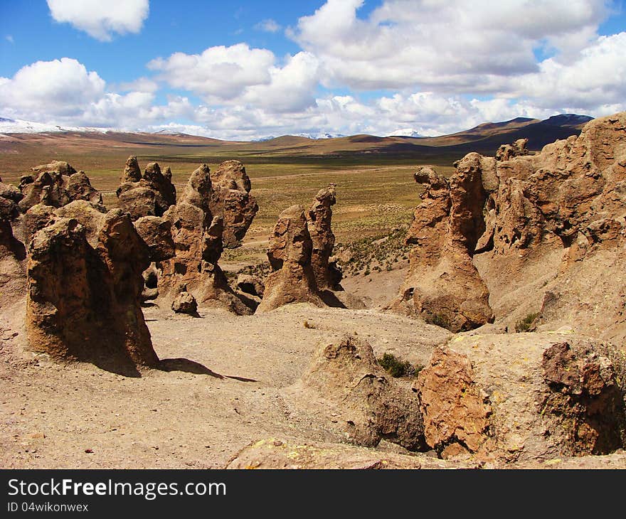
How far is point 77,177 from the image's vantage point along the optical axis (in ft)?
89.1

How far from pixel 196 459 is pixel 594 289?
34.3 feet

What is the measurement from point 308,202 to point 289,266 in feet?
191

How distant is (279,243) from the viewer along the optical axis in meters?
21.7

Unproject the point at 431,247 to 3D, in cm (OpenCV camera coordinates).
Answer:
(514, -54, 2397)

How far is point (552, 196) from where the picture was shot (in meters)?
21.3

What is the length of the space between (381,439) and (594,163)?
15.2m

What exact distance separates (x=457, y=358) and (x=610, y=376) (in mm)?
2007

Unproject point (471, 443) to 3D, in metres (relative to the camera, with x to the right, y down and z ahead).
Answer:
(2.19, 2.54, 7.61)

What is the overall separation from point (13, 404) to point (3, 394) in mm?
457

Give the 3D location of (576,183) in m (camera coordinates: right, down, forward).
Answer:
(8.32, -2.41, 17.42)

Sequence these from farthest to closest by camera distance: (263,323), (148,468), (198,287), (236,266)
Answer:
(236,266) > (198,287) > (263,323) > (148,468)

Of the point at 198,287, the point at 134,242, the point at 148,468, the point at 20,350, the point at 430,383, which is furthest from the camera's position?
the point at 198,287

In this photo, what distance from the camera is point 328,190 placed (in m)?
26.8

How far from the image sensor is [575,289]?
14.0 metres

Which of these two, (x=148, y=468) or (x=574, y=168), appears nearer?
(x=148, y=468)

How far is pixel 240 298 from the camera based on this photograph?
25.5 metres

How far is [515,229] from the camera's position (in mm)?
23438

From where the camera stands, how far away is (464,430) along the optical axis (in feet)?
25.7

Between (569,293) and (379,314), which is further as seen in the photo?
(379,314)

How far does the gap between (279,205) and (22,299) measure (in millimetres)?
66280

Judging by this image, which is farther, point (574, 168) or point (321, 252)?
point (321, 252)

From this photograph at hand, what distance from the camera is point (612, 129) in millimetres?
20812
